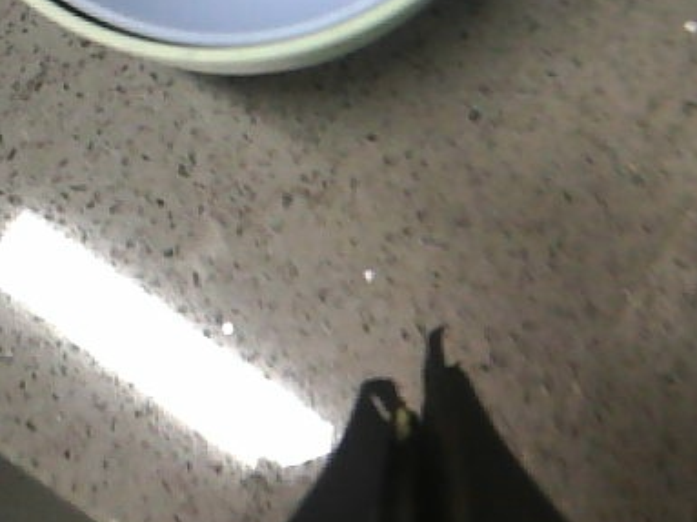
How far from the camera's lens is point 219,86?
0.792 ft

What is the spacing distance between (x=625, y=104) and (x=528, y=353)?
0.070 meters

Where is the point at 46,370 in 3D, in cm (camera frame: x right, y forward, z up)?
(-7.7, 23.8, -2.8)

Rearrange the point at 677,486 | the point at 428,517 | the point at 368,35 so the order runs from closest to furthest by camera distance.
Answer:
the point at 428,517
the point at 368,35
the point at 677,486

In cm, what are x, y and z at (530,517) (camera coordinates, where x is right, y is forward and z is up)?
(1.6, 8.1, -2.3)

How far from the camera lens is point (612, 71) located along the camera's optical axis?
23.2 cm

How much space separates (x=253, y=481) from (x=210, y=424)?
1.8 cm

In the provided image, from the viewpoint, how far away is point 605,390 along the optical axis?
0.224 metres

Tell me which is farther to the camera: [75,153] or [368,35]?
[75,153]

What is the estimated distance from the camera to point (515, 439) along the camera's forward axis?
225 millimetres

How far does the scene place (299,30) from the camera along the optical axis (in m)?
0.185

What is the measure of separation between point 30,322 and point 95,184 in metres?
0.039

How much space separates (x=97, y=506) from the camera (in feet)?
0.765

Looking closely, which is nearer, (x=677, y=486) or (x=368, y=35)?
(x=368, y=35)

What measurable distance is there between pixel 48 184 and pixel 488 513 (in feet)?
0.625

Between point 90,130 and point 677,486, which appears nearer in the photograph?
point 677,486

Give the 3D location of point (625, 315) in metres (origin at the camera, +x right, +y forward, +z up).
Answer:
(0.070, 0.225, -0.014)

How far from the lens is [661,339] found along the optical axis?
0.734 feet

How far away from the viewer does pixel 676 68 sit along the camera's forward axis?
23.1 centimetres

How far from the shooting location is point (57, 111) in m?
0.245

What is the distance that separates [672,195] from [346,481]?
0.546 feet

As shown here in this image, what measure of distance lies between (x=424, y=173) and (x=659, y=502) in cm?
10.0

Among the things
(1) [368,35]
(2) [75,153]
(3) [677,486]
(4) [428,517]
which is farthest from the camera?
(2) [75,153]
